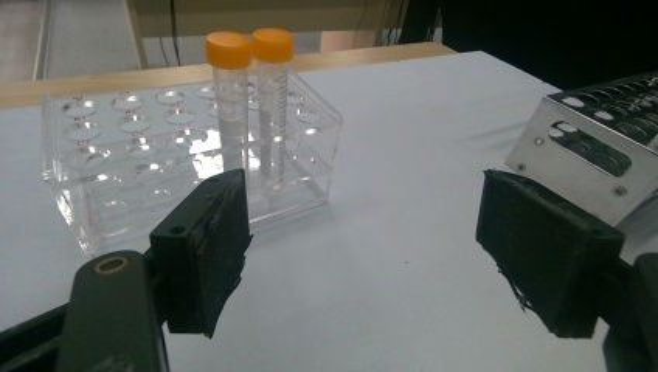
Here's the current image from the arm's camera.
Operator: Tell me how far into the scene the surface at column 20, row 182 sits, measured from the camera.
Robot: Its depth is about 23.5 cm.
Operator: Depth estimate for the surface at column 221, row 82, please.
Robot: Somewhere near 16.4 cm.
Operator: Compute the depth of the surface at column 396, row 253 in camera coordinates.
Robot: Somewhere near 23.0 cm.
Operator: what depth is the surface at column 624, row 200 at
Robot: Around 25.6 cm.
